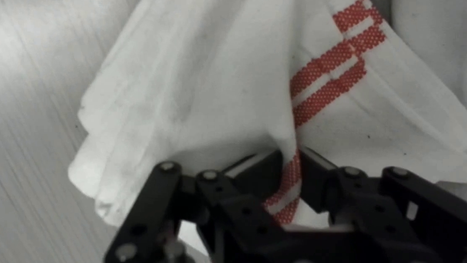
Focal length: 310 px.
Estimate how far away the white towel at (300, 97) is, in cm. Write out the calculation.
Real size ~ 18.7 cm
Edges: (83, 98), (455, 97)
Size in pixels = sqrt((455 - 83)**2 + (98 - 97)**2) = 372 px
Depth = focal length * real size / size in pixels = 310 * 18.7 / 372 = 15.6 cm
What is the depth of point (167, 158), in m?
0.155
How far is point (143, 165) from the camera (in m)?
0.156
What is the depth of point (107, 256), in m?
0.080
